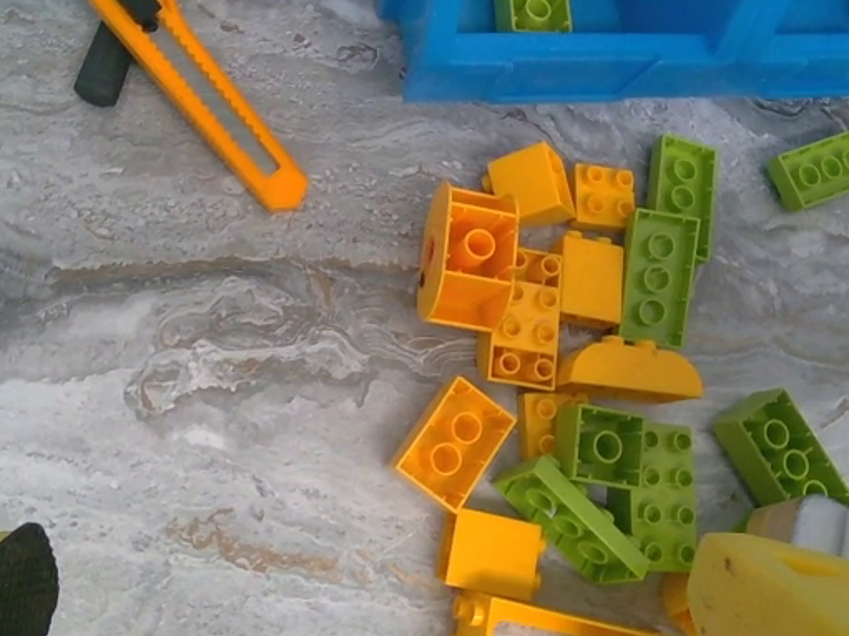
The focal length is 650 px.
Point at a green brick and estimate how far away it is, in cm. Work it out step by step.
Pixel: (831, 166)
Edges: (817, 143), (835, 197)
Size in the image = √((835 − 817)² + (197 − 143)²) = 57 px
Real size ≈ 3.1 cm
Distance = focal length × real size ÷ size in the image = 650 × 3.1 ÷ 57 = 35.4 cm
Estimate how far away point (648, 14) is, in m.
0.333
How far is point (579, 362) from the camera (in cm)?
28.0
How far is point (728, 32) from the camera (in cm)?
28.6
